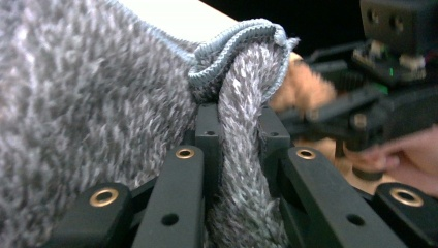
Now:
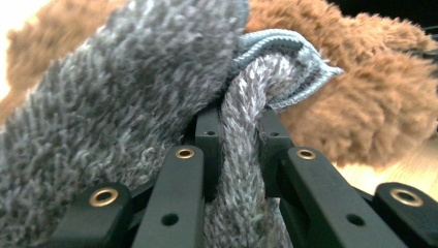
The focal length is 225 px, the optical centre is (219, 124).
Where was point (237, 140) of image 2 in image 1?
moved
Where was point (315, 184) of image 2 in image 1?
on the gripper
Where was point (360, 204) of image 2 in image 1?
on the gripper
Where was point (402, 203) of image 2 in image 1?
on the gripper
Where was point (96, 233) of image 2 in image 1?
on the gripper
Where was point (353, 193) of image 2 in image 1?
on the gripper
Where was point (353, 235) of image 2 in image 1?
on the gripper
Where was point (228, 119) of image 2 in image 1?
moved
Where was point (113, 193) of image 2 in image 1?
on the gripper
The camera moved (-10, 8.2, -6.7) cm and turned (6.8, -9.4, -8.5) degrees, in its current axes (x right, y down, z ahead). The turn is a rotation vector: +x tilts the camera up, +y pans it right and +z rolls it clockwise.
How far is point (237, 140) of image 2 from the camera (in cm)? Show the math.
Match in image 1: it moved, so can't triangulate
Estimated depth ≈ 8.4 cm
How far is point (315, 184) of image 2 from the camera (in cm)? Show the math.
Match in image 1: it moves with the camera, so can't triangulate
Estimated depth ≈ 6.0 cm
